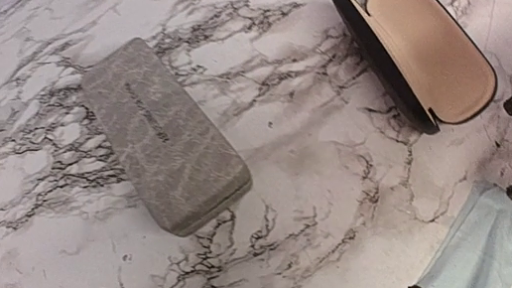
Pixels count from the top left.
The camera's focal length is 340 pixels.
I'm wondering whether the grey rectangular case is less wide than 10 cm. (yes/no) Yes
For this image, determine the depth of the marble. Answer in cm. Around 19.8 cm
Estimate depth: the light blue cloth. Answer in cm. Around 18.3 cm
